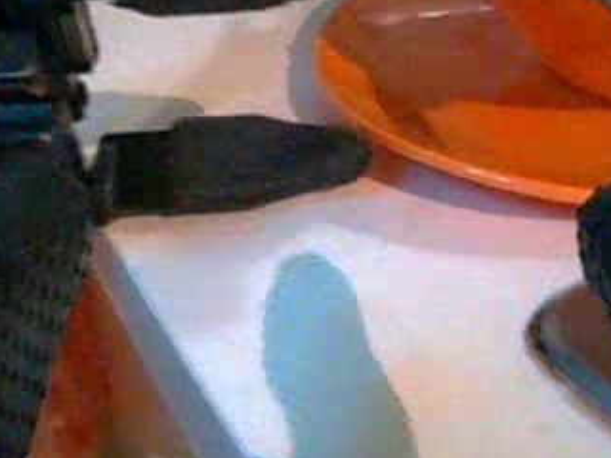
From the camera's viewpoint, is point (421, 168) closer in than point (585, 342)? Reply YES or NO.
NO

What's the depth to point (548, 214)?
Approximately 22.0 centimeters.

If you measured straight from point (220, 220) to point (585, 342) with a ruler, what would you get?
Estimated: 10.8 centimeters.

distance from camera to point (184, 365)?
Estimated at 18.9 centimeters.

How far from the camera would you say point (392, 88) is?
That's 27.8 centimeters.

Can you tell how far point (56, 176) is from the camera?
9.3 centimeters or so.

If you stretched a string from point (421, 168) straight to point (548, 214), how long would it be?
I get 4.3 centimeters.

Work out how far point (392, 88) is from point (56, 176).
Around 20.0 centimeters, point to point.

